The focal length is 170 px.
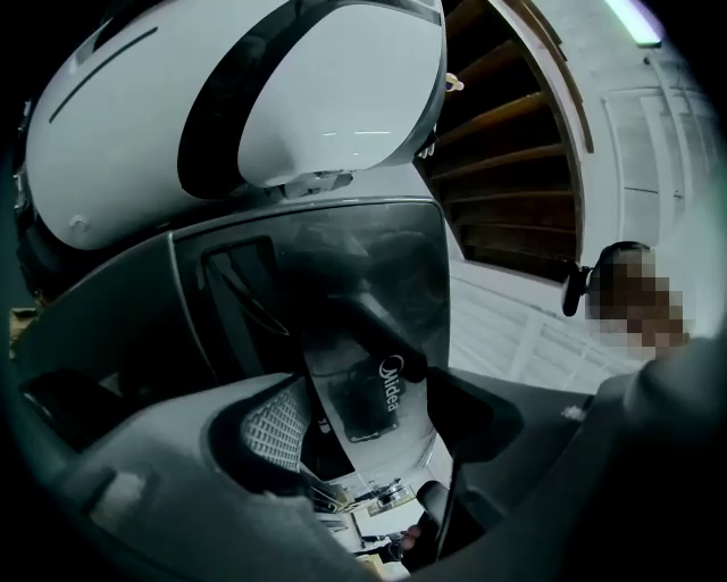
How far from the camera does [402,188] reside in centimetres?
145.0

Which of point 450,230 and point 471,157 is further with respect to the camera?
point 450,230

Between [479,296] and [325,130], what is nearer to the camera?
[325,130]

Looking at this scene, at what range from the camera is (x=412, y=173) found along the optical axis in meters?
1.415

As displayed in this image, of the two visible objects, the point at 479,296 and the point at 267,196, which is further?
the point at 479,296

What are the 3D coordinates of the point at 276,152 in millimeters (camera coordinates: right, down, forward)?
(-144, -217, 218)

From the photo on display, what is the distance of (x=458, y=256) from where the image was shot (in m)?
1.927

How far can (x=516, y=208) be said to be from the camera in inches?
39.12

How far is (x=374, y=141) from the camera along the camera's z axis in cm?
26.6

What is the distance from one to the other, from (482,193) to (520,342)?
1.403 m

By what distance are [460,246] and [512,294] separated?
799 millimetres

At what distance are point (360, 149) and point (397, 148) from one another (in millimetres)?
74

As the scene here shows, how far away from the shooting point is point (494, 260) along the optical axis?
1.587m

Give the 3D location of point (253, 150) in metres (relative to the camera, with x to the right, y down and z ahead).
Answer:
(-0.170, -0.208, 0.193)

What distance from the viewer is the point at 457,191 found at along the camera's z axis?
1.331m

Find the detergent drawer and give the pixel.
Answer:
(362, 399)

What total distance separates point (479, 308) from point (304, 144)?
241.3 centimetres

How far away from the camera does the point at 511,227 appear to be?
3.903ft
